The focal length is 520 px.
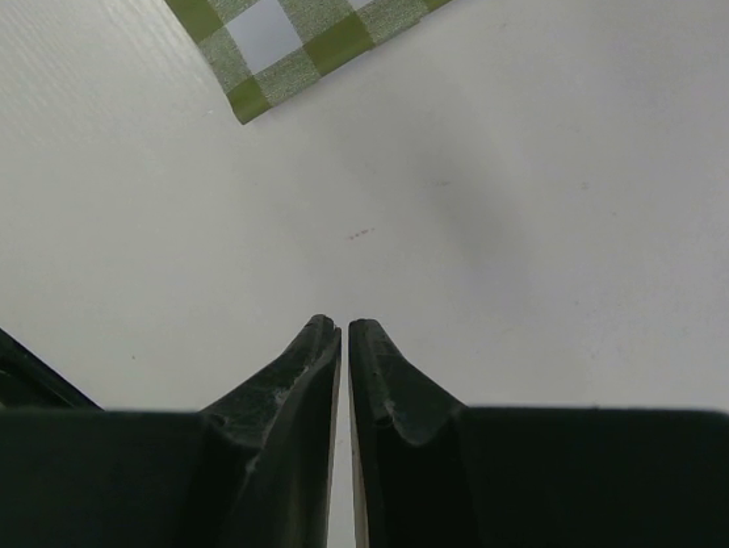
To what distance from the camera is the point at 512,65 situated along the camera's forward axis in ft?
0.731

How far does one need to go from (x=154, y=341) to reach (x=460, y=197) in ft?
0.639

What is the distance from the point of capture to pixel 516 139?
0.242 meters

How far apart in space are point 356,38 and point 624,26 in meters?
0.114

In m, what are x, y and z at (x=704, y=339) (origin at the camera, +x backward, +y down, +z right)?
(-0.317, 0.040, 0.207)

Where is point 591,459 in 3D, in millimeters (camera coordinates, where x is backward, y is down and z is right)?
(-32, 11, 14)

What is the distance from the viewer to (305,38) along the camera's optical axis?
0.669 ft

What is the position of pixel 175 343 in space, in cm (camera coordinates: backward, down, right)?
(-30.5, 4.1, -11.3)

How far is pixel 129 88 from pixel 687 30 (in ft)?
0.795

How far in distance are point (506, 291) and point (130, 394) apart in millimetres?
242

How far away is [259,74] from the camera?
0.209 m

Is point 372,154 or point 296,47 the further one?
point 372,154

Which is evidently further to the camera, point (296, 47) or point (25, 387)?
point (25, 387)

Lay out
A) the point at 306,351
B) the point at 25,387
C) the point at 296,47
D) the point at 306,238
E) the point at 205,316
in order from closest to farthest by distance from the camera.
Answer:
1. the point at 306,351
2. the point at 296,47
3. the point at 306,238
4. the point at 205,316
5. the point at 25,387

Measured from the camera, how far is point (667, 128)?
0.241 metres

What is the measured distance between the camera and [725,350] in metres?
0.323

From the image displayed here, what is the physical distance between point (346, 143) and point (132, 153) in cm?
10.1

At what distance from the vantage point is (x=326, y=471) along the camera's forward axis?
11.7cm

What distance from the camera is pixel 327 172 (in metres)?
0.248

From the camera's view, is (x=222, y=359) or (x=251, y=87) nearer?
(x=251, y=87)

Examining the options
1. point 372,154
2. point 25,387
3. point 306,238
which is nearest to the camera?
point 372,154

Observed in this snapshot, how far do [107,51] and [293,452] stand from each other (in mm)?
216

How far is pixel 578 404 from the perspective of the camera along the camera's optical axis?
1.132 feet
